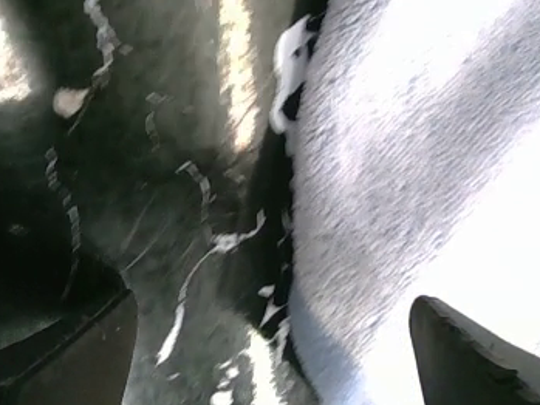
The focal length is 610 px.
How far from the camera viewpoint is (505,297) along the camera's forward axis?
0.779ft

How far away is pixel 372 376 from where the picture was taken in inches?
8.13

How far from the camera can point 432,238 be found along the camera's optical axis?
0.183m

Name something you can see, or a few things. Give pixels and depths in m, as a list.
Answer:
- blue towel (492, 121): 0.177 m

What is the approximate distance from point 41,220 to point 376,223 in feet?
0.291

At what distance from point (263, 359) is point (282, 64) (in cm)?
9.5

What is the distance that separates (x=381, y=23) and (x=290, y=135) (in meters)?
0.036

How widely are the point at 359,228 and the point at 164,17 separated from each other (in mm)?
77

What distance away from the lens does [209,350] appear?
0.176m

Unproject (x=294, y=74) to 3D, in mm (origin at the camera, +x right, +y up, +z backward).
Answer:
(6, 32, -153)

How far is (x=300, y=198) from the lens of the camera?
161mm

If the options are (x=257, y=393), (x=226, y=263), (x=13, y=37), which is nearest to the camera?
(x=13, y=37)

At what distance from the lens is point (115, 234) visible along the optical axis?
142mm

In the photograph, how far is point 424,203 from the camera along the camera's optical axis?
17.5 centimetres

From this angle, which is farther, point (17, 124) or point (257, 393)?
point (257, 393)

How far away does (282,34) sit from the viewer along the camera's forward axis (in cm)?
14.6

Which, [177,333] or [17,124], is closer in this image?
[17,124]

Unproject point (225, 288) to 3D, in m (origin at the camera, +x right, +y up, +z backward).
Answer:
(-0.013, -0.024, -0.169)
